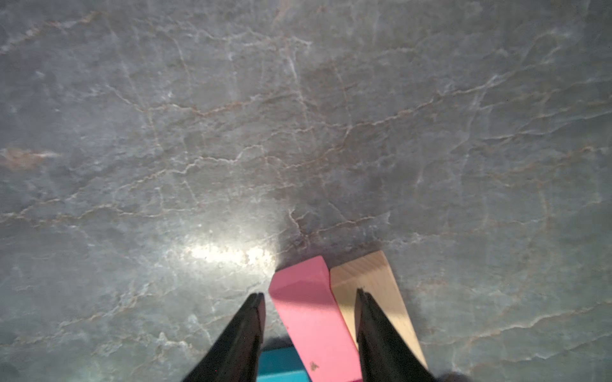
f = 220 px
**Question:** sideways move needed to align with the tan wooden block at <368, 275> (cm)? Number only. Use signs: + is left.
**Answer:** -2.8

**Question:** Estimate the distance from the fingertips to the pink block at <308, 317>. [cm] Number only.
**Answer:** 0.6

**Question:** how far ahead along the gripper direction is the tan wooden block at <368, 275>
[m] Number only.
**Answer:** 0.009

